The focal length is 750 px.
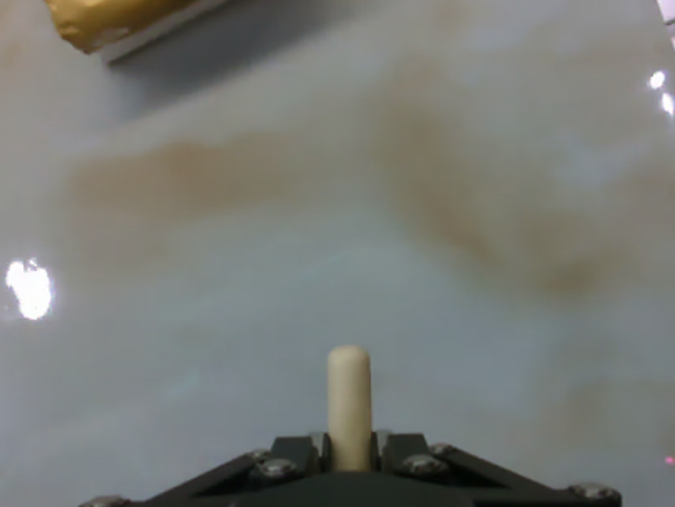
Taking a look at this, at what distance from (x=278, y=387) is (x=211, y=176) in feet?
0.388

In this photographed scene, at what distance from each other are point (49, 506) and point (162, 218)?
0.561 ft

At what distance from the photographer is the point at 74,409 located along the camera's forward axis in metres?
0.422

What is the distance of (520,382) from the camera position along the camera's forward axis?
0.392 metres

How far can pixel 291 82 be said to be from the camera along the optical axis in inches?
15.65

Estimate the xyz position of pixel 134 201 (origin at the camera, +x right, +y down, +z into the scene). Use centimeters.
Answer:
(-11.0, -2.8, 41.1)

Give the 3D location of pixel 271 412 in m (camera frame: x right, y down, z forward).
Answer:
(-0.035, 0.085, 0.408)

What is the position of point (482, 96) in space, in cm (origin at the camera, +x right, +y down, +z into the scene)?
(7.5, -8.1, 38.6)

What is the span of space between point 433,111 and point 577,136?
0.245 feet

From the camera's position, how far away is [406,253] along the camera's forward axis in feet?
1.297

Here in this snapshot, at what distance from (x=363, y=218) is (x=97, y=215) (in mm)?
145

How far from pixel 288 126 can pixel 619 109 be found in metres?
0.171

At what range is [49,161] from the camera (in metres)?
0.416

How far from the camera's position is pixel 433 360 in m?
0.397

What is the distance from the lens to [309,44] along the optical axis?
0.395 m

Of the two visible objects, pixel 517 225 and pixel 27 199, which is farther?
pixel 27 199

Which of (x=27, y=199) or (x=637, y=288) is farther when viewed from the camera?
(x=27, y=199)

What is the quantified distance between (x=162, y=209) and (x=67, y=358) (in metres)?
0.097

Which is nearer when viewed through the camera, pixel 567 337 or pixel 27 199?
pixel 567 337

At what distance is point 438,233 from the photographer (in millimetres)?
393

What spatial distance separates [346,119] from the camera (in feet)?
1.297
